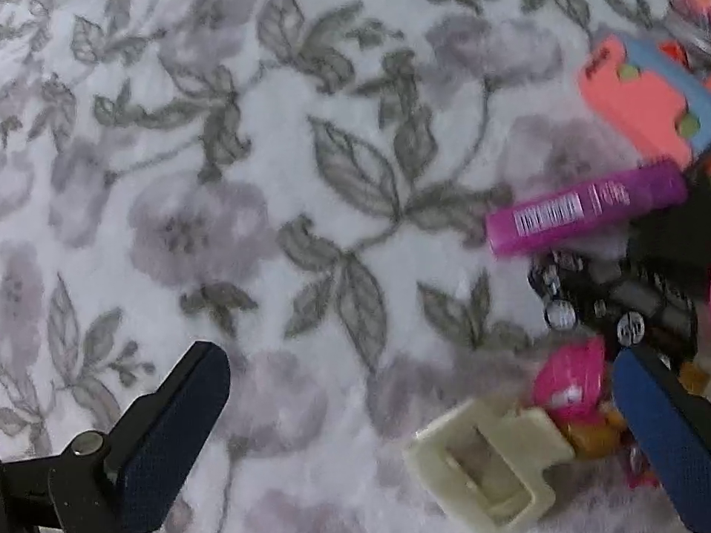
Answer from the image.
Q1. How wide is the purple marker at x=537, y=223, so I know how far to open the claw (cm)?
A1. 1.8

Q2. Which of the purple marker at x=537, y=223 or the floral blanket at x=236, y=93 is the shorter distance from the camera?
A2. purple marker

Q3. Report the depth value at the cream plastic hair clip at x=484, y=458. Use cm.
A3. 15.6

